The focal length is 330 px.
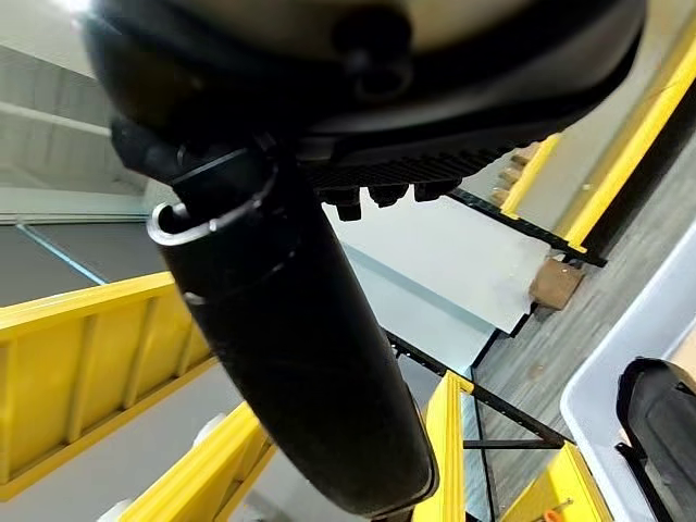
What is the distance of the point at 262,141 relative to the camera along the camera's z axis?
2.46 inches

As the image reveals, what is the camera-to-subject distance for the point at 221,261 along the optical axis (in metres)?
0.064

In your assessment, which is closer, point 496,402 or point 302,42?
point 302,42

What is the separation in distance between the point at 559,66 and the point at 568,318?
199.4cm

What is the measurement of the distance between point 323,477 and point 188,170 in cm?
8.5

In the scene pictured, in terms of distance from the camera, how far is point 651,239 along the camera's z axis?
4.425 ft

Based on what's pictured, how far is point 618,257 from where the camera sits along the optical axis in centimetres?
152.2

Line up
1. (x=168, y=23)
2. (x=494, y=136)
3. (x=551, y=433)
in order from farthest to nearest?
(x=551, y=433)
(x=494, y=136)
(x=168, y=23)

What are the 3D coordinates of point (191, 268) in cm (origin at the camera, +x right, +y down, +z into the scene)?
(-3.0, -0.1, 6.5)

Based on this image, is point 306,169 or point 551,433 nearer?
point 306,169

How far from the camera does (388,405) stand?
0.088 metres

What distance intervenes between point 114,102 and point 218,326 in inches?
1.82

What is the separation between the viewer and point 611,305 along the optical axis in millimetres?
1388

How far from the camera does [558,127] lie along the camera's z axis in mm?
67

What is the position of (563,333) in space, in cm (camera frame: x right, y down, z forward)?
(111.2, 31.6, 164.9)

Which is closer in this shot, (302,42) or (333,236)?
(302,42)

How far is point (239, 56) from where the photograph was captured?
0.051 meters

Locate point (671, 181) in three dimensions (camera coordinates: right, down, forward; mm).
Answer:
(1443, -396, 1413)

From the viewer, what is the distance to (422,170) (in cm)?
8.7

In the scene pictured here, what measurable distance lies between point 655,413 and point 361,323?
0.608m

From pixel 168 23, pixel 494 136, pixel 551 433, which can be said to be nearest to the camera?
pixel 168 23

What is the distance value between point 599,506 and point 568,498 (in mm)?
85

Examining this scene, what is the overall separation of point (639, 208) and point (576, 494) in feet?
4.679
